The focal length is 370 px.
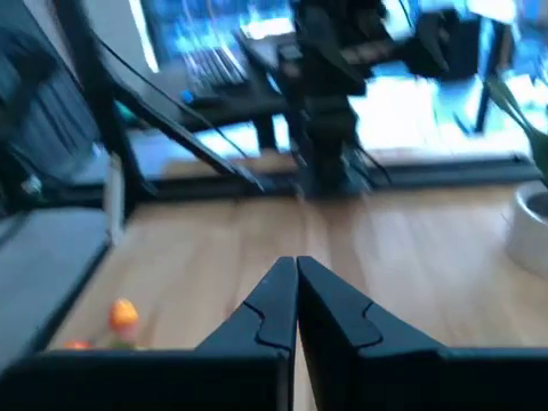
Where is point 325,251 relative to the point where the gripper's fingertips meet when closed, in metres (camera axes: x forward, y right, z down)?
(0.422, 0.066, 0.048)

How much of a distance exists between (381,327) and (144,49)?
3.505 m

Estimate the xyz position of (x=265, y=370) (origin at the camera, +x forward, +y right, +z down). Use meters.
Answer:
(0.034, -0.001, 0.015)

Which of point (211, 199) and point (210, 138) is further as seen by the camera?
point (210, 138)

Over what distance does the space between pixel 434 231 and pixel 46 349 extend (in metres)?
0.539

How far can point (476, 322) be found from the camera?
0.409 metres

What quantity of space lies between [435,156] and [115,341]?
1.983 ft

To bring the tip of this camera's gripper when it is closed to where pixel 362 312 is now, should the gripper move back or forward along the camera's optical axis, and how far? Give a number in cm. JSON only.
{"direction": "back", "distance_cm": 3.9}

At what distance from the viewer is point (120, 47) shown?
306.5 centimetres

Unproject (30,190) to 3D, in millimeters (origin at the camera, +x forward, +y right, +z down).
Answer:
(709, -480, -30)

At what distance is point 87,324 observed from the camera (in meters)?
0.463

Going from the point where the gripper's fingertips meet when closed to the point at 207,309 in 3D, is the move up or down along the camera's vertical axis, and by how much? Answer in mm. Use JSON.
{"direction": "down", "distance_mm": 114}

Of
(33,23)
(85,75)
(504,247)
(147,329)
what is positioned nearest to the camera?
(147,329)

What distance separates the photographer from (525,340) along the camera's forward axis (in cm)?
38.5

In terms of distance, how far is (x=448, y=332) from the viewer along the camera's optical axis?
0.403 meters

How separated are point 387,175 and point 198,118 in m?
0.385

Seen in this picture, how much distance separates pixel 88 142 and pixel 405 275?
3.138 meters

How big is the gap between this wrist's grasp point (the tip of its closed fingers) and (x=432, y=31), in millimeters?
330

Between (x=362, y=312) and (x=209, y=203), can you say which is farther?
(x=209, y=203)

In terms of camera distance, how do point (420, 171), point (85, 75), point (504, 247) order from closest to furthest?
point (504, 247)
point (85, 75)
point (420, 171)

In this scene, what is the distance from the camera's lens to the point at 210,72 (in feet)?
3.498

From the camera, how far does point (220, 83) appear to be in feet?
3.175

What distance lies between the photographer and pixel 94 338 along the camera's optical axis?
0.443 metres

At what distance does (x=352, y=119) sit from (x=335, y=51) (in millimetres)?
231

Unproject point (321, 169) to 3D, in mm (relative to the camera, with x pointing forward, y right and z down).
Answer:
(623, 79, -60)

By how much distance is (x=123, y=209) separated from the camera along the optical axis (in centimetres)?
65.6

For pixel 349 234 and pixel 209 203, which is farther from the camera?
pixel 209 203
